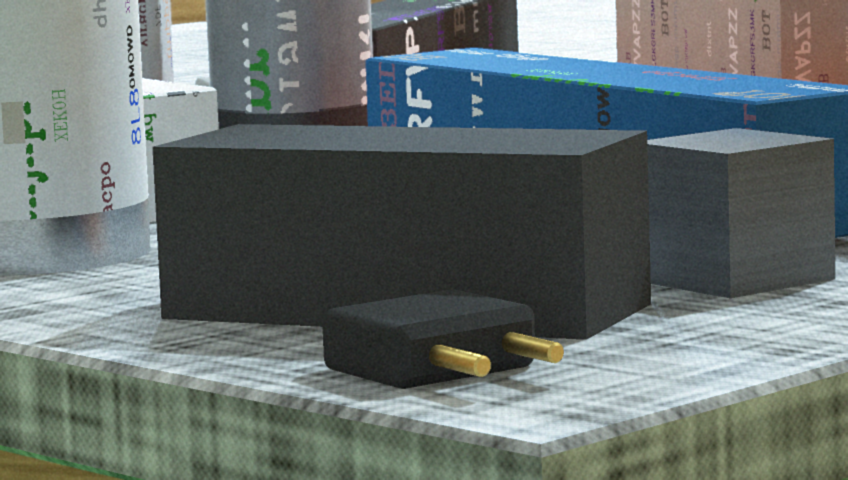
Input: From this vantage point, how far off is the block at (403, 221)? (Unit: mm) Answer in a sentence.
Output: The camera sees the block at (403, 221) at a depth of 634 mm.
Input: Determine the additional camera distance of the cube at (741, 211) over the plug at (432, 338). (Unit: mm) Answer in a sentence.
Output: The front-to-back separation from the plug at (432, 338) back to the cube at (741, 211) is 89 mm.
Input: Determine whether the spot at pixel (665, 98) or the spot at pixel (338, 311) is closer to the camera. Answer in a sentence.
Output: Between the spot at pixel (665, 98) and the spot at pixel (338, 311), the one that comes first in depth is the spot at pixel (338, 311).
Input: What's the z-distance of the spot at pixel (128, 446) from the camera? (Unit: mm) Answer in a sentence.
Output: Measured from the camera, the spot at pixel (128, 446) is 613 mm away.
